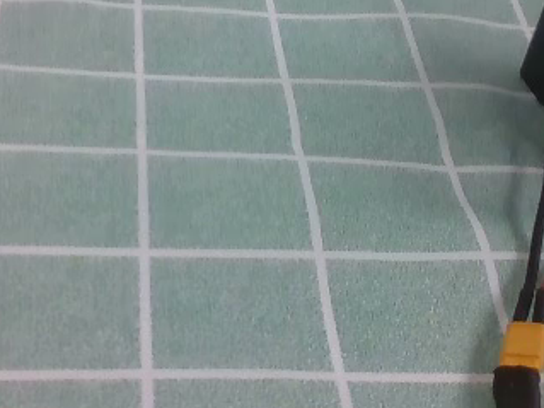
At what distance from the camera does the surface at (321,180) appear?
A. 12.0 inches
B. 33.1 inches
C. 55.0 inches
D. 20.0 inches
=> A.
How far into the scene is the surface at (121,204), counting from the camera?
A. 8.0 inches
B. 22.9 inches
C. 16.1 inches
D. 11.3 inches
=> D.
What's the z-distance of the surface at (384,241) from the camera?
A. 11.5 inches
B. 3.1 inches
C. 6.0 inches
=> A.
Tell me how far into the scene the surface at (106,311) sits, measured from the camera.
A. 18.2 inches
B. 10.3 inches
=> B.
